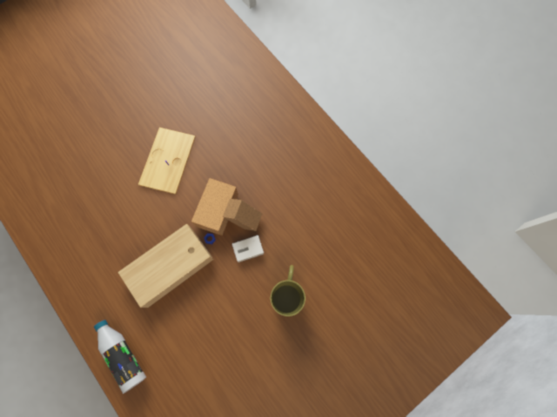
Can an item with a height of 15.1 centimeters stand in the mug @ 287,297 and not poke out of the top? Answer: no
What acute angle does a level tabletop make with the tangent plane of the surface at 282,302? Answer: 0°
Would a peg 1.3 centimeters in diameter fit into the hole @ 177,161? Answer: yes
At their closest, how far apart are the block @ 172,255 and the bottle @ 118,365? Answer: 8.0 centimeters
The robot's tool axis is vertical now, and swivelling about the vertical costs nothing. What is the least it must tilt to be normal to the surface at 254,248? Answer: 0°
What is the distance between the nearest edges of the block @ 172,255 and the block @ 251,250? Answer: 5.9 centimeters
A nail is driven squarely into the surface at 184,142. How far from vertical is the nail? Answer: 0°
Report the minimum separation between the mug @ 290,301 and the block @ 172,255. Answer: 17.8 centimeters
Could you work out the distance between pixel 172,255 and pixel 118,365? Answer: 27.3 centimeters
